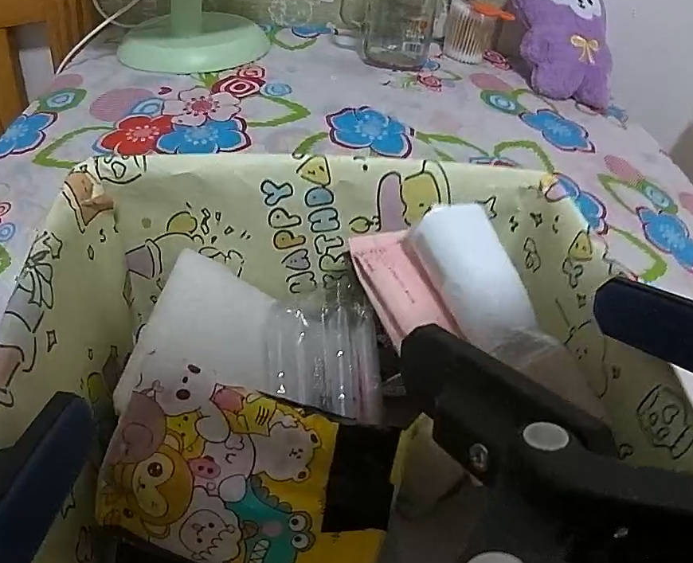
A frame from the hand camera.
Query: What's the depth of the point at (674, 382) in this frame?
Result: Approximately 12.6 centimeters
Query: What's the distance to the point at (439, 555) from the camera position?
Result: Approximately 17.0 centimeters
Query: If I'm looking through this camera, how far away is the point at (471, 303)?
Result: Approximately 15.0 centimeters
Query: Need to know how much deeper the point at (246, 115) is than the point at (645, 383).
Result: Approximately 25.9 centimeters
Query: The point at (310, 214) is how far from the camera?
Result: Approximately 18.6 centimeters
Query: Looking at this photo, what's the depth of the point at (227, 498)?
Result: Approximately 11.1 centimeters
Query: Work out how far the point at (246, 115) is from the point at (310, 214).
Result: Approximately 24.9 centimeters
